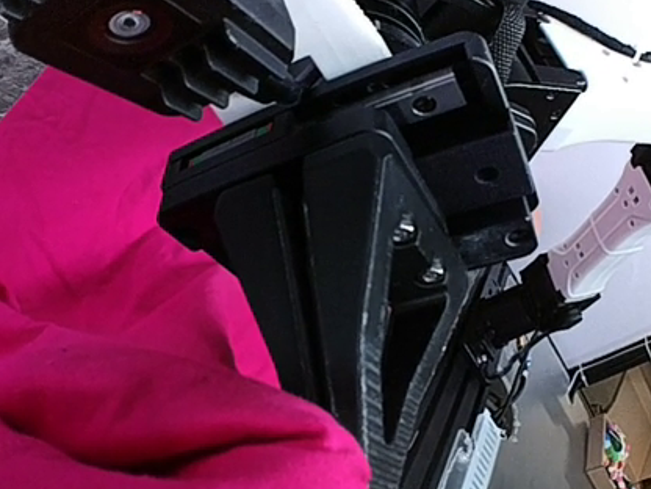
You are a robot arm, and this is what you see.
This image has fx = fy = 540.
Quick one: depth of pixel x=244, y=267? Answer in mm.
That's 126 mm.
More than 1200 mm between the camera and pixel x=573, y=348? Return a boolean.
False
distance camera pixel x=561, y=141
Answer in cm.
25.7 cm from the camera.
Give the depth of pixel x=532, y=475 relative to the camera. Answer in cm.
Close to 58.1 cm.
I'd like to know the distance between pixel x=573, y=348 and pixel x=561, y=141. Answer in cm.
70.5 cm or so.
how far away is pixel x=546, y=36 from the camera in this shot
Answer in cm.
Approximately 23.9 cm.
